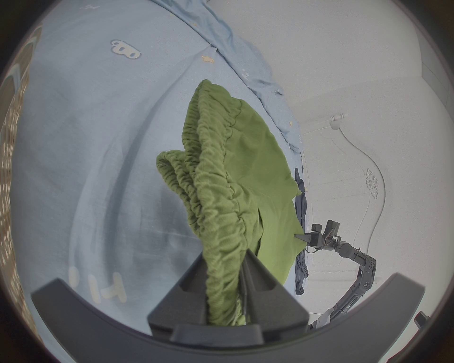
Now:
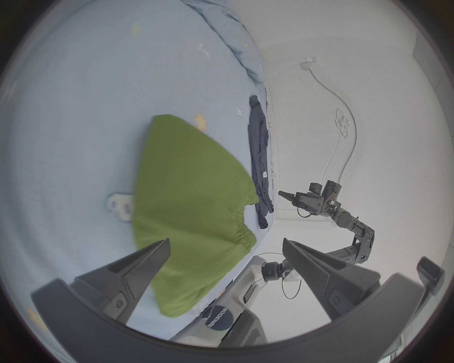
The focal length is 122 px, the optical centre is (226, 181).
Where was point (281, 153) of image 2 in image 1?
[316, 216]
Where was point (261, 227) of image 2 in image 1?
[297, 294]
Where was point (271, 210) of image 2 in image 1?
[306, 276]
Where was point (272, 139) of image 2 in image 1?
[307, 203]
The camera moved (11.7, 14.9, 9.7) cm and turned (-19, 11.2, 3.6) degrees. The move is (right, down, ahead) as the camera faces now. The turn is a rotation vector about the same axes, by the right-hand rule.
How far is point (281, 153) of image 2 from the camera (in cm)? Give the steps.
Match in image 1: (316, 216)
Lens distortion: too large to triangulate
Depth ≈ 84.5 cm
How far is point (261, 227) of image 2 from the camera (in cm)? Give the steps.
Match in image 1: (297, 294)
Lens distortion: too large to triangulate
Depth ≈ 53.9 cm
